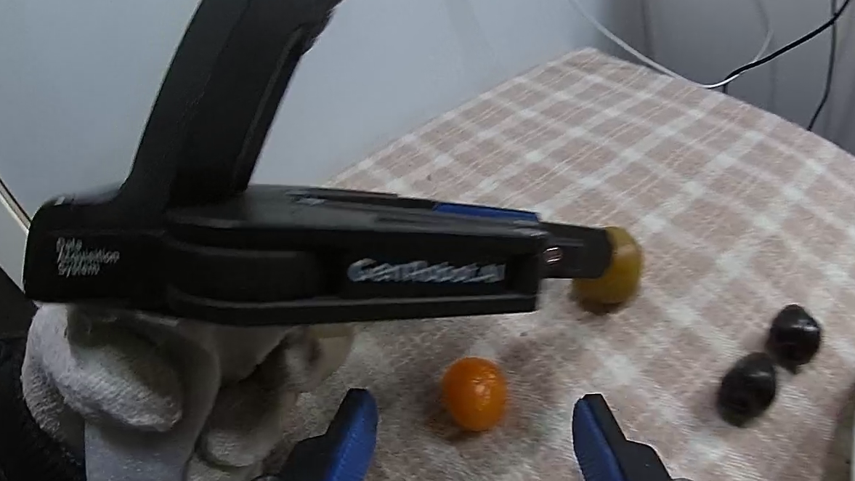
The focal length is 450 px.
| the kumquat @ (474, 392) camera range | 16 centimeters |
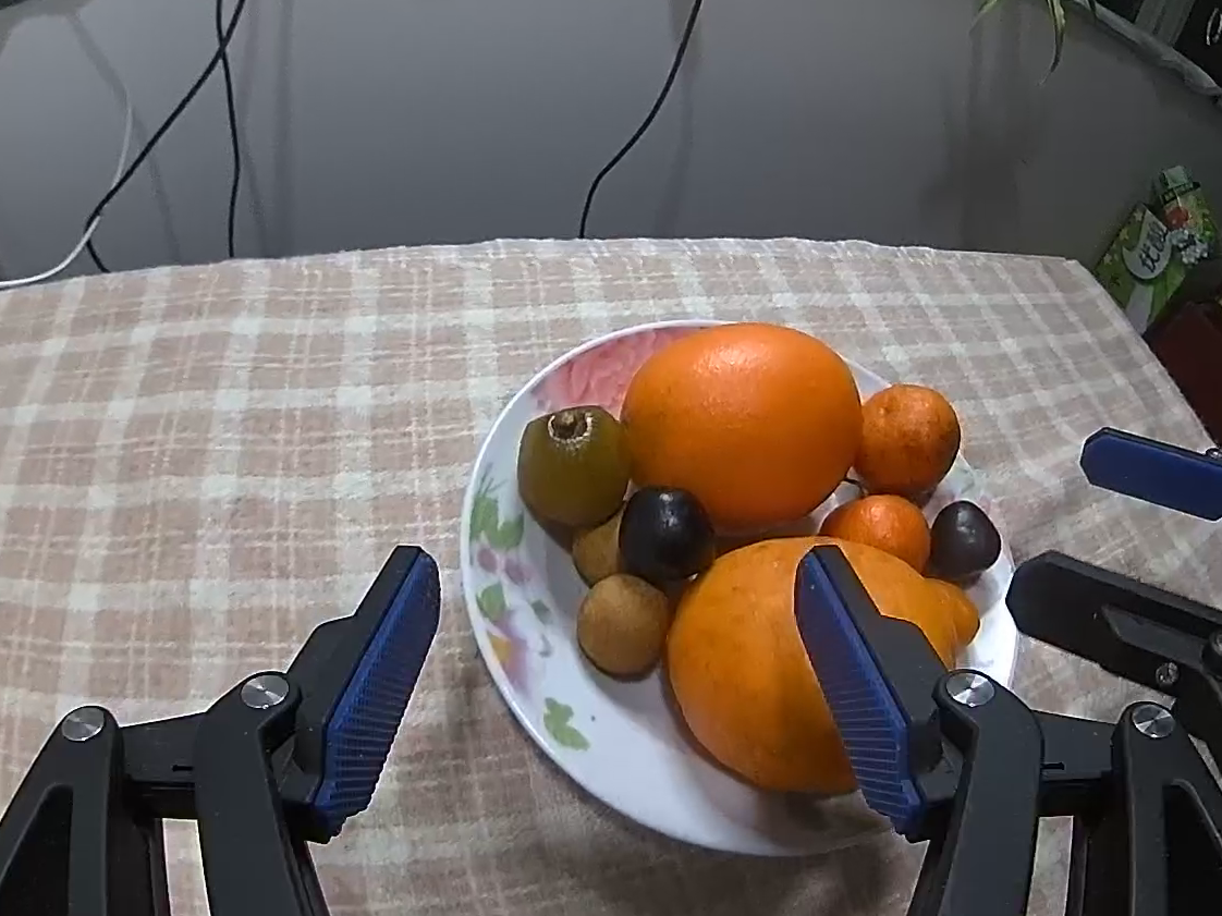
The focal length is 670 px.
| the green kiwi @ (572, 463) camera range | 17 centimeters |
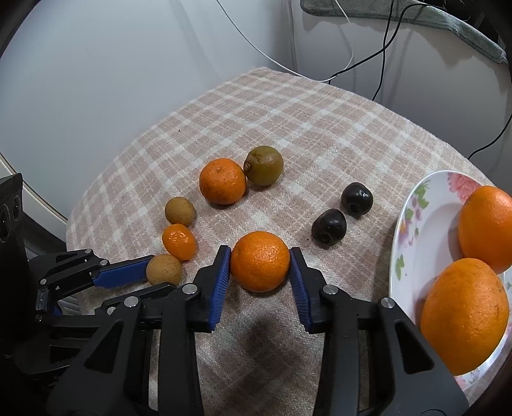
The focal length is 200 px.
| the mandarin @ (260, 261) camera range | 10 centimeters |
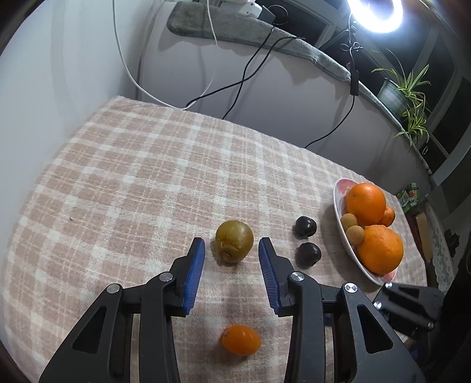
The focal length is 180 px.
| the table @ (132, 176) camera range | 16 centimeters |
